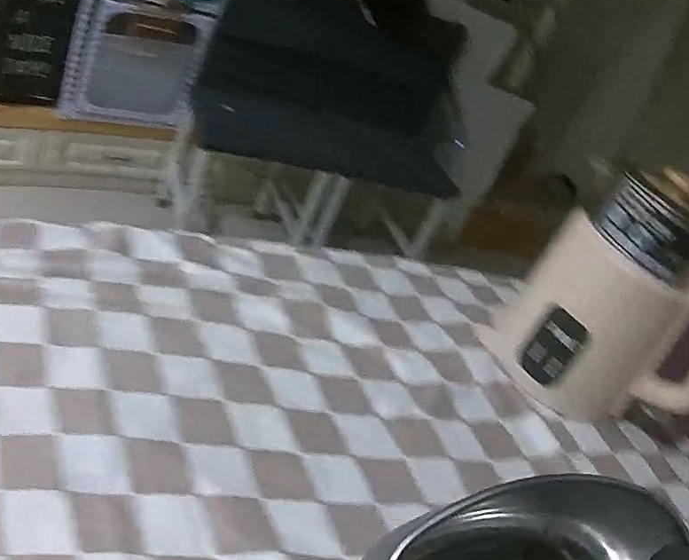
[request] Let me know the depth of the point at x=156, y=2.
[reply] 1.73 m
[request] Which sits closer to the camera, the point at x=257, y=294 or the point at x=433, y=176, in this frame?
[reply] the point at x=257, y=294
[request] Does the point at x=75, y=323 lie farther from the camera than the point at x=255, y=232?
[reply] no
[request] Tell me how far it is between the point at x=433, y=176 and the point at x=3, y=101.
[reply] 1.33 m
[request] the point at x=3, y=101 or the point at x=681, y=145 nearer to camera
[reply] the point at x=3, y=101
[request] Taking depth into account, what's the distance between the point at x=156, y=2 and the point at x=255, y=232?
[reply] 0.79 m
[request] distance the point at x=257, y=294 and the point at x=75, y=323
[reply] 0.15 m
